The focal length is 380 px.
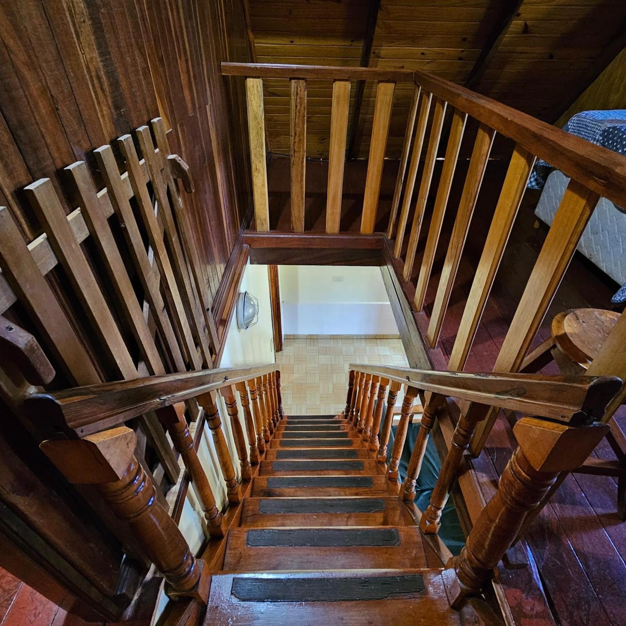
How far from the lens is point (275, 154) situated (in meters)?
3.94

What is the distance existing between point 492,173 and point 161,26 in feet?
11.5

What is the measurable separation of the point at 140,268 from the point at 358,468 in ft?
5.96

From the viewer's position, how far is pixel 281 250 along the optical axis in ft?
9.02

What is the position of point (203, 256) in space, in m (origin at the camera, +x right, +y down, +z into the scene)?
(-0.51, -0.26, 1.78)

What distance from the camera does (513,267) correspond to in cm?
241

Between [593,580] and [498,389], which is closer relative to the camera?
[498,389]

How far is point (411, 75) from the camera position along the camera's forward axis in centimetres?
203

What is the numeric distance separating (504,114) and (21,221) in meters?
1.23

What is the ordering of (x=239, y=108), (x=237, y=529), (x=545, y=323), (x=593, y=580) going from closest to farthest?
(x=593, y=580)
(x=237, y=529)
(x=545, y=323)
(x=239, y=108)

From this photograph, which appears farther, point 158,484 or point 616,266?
point 616,266

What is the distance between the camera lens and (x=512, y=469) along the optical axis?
0.68m

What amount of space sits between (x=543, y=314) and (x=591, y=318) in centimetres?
28

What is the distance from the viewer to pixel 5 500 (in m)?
0.60

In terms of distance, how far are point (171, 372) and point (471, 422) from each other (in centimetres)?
100

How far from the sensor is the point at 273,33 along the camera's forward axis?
9.25ft

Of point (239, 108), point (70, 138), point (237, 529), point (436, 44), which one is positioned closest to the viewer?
point (70, 138)

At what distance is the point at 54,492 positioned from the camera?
704mm

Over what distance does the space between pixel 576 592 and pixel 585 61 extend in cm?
381

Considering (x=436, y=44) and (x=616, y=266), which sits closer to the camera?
(x=616, y=266)

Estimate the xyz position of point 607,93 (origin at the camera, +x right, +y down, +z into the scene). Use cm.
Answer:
(248, -185, 318)

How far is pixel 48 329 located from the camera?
69cm

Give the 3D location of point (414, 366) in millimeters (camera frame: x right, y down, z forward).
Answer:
(534, 283, 1983)
